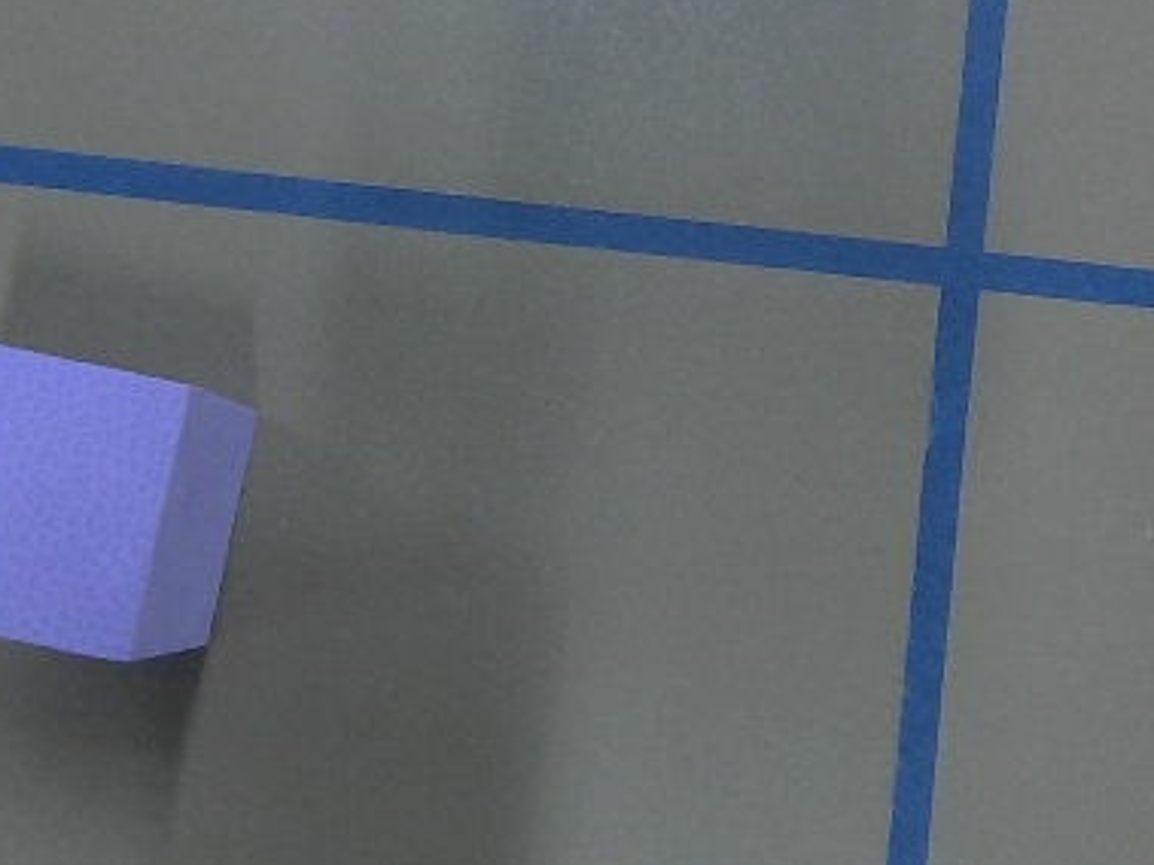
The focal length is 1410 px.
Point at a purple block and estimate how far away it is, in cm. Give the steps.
Pixel: (62, 494)
Edge pixels: (27, 640), (87, 363)
Size in the image = √((87 - 27)² + (640 - 363)²) = 283 px
Real size ≈ 6.0 cm
Depth = focal length × real size / size in the image = 1410 × 6.0 / 283 = 29.9 cm
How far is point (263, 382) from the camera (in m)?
0.36
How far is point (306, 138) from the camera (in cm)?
36.6
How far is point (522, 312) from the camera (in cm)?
36.2
